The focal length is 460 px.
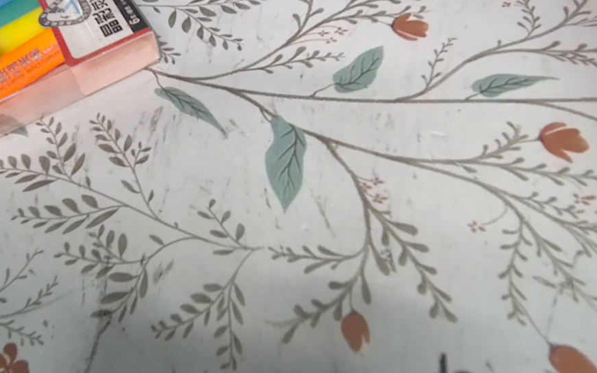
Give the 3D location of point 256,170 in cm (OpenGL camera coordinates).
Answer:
(-1.7, 0.6, -17.4)

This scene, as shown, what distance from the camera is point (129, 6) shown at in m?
0.198

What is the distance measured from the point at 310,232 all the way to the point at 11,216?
4.41 inches

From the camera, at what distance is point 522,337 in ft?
0.487

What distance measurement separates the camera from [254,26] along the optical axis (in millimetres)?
215

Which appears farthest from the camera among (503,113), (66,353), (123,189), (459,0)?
(459,0)

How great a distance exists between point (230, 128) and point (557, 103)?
12.4 centimetres

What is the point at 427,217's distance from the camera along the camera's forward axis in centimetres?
16.7

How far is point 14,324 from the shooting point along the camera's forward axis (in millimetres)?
141

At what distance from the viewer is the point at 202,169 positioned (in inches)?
6.82

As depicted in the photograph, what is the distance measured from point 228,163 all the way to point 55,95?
0.084 meters

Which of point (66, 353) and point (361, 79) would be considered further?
point (361, 79)

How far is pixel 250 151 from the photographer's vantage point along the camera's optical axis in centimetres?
17.8

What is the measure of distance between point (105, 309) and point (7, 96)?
0.098 metres

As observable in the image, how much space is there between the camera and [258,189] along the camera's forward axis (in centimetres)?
17.0

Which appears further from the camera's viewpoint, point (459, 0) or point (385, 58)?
point (459, 0)

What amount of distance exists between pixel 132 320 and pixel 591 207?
15.3 cm

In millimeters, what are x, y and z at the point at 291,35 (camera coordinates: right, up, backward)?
(-4, 66, -212)

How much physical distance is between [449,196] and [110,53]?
0.143 metres

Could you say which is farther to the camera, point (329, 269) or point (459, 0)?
point (459, 0)

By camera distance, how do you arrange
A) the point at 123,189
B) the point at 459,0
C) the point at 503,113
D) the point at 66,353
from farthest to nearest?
the point at 459,0, the point at 503,113, the point at 123,189, the point at 66,353

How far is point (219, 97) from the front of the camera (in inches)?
7.58

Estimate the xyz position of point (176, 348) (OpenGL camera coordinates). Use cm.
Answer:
(-3.8, -4.6, -14.0)
